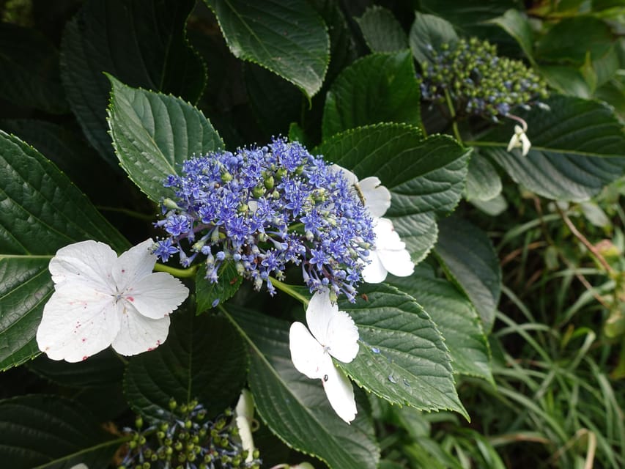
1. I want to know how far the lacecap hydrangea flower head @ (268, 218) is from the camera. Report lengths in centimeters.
25.8 cm
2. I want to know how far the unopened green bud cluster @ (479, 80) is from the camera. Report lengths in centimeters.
39.6 cm
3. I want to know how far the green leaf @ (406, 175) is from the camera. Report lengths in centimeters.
32.9 cm
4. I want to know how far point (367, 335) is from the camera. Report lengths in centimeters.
28.4 cm
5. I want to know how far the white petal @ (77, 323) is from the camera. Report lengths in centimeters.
24.9 cm
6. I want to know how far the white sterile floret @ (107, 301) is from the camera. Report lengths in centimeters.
25.4 cm
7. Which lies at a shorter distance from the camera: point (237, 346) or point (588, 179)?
point (237, 346)
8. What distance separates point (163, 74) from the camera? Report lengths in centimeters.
35.3 cm
